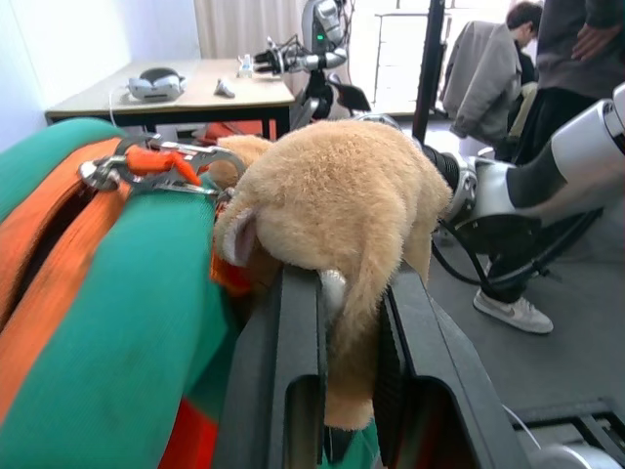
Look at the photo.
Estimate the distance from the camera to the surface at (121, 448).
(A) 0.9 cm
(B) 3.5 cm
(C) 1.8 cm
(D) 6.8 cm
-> (D) 6.8 cm
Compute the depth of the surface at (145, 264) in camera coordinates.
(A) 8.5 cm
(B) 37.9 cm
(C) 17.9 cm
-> (A) 8.5 cm
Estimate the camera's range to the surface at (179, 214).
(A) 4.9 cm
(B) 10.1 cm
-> (B) 10.1 cm
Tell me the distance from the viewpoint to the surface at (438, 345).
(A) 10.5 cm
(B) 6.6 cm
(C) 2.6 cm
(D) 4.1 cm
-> (B) 6.6 cm
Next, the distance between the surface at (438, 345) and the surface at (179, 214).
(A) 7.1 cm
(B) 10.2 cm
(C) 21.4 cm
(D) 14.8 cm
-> (A) 7.1 cm
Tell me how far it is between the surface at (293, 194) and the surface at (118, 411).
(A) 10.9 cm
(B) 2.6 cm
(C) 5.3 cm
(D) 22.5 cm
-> (C) 5.3 cm
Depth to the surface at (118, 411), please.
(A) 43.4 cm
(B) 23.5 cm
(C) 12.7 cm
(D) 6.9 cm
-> (D) 6.9 cm
